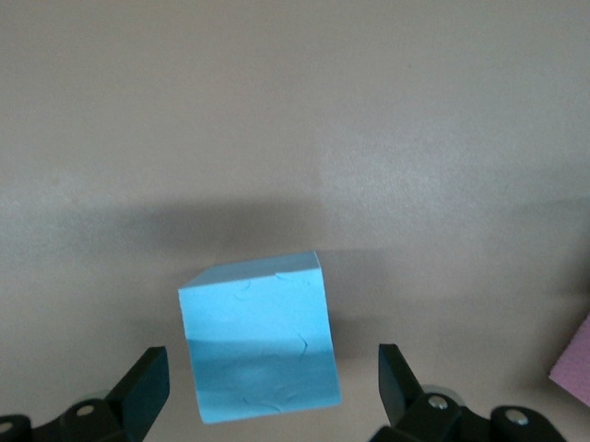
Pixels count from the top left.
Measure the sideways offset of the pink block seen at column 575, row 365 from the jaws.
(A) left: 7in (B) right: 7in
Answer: (B)
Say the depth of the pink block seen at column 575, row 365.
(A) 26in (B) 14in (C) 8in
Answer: (C)
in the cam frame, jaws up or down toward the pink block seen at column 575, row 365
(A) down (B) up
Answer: (A)
